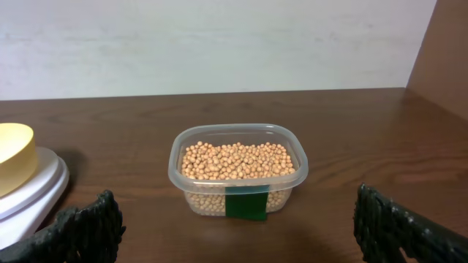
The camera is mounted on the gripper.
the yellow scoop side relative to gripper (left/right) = left
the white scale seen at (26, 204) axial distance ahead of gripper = 135 mm
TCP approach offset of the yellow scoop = 154 mm
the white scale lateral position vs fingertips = left 234 mm
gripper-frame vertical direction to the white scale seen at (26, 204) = down
